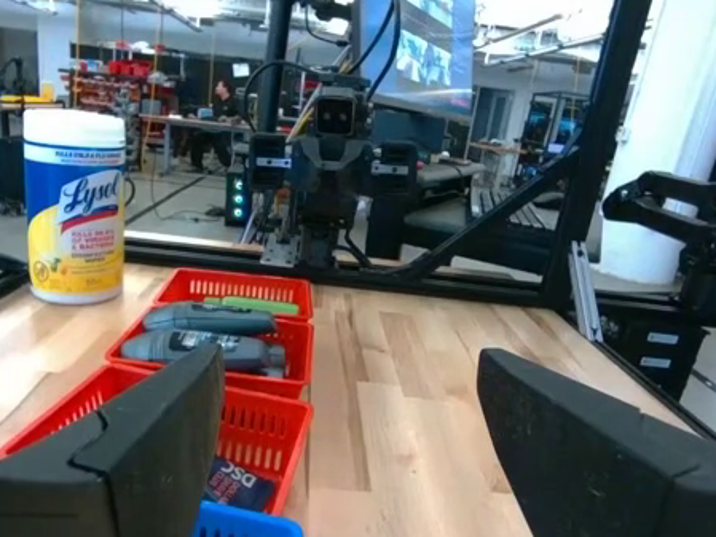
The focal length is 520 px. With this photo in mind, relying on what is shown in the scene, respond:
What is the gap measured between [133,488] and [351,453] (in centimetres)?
35.8

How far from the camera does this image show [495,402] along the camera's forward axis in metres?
0.10

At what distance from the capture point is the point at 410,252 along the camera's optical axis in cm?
106.2

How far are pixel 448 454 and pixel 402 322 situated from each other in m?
0.26

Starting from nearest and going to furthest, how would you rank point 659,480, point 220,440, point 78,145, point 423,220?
point 659,480 < point 220,440 < point 78,145 < point 423,220

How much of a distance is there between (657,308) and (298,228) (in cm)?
54.1

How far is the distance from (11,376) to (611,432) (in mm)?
488

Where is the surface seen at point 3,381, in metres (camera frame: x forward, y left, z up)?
(0.409, 0.303, -0.097)

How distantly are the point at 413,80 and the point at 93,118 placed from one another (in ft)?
2.58

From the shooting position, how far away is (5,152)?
3.37 metres

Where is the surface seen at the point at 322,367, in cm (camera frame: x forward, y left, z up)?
(51.4, 3.6, -9.9)

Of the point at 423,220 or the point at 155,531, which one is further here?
the point at 423,220

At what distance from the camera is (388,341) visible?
0.60 meters

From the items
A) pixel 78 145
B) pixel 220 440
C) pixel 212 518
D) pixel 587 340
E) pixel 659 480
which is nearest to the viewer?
pixel 659 480

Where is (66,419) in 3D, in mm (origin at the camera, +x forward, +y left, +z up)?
(308, 186, -97)

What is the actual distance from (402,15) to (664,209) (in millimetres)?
644

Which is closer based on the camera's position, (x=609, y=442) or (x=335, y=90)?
(x=609, y=442)

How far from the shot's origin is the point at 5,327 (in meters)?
0.49

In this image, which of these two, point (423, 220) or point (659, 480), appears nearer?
point (659, 480)

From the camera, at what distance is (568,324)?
2.424 ft

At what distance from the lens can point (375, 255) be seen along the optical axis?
1.06 m

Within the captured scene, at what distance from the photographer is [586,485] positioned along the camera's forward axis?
2.98 inches

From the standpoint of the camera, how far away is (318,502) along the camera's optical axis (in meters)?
0.35
